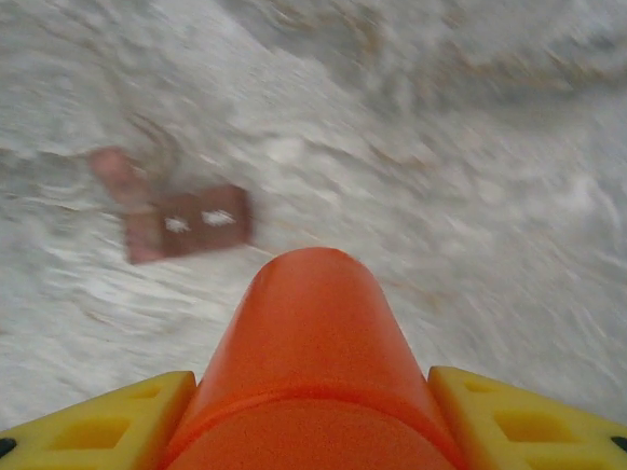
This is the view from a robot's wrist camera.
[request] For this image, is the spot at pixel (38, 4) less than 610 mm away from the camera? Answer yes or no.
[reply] Yes.
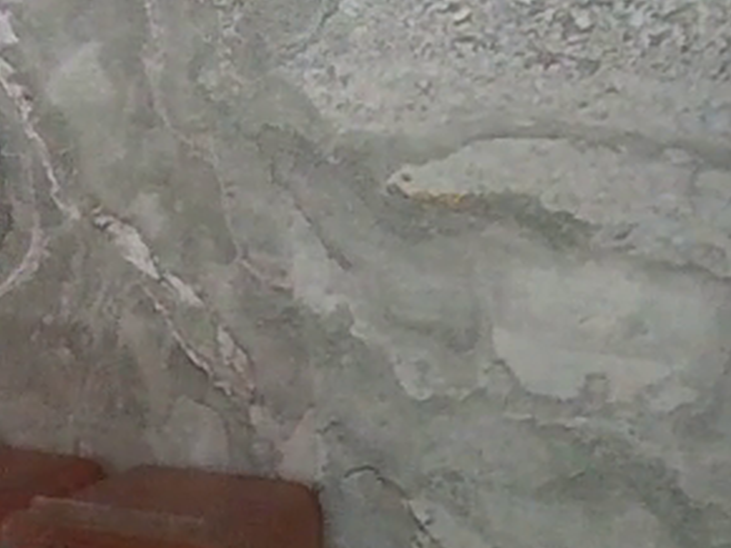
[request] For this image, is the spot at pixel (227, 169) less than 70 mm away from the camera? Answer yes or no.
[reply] No.
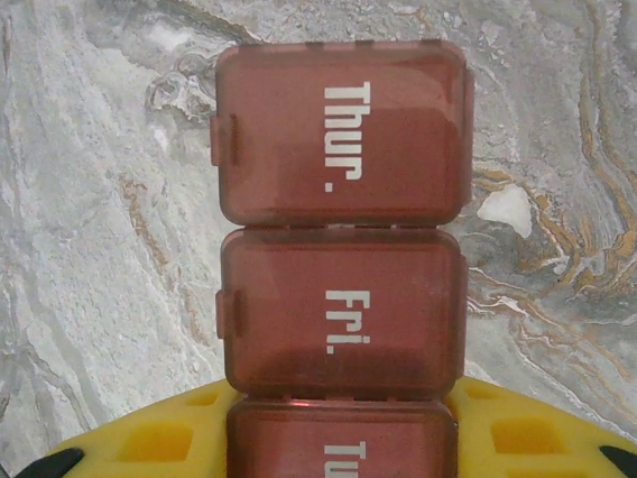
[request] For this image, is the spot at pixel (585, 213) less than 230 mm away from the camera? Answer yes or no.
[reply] Yes.
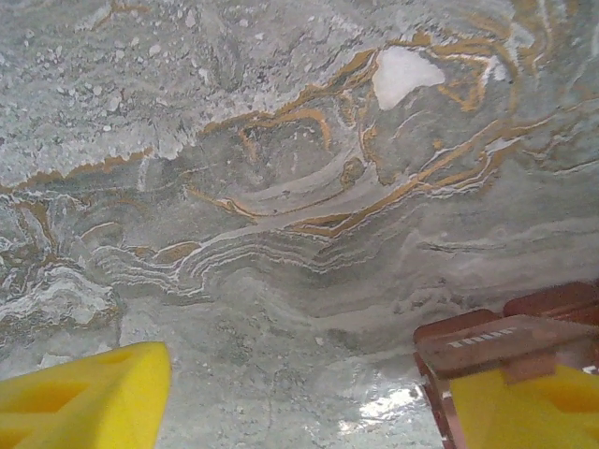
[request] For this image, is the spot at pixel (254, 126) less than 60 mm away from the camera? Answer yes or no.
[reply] No.
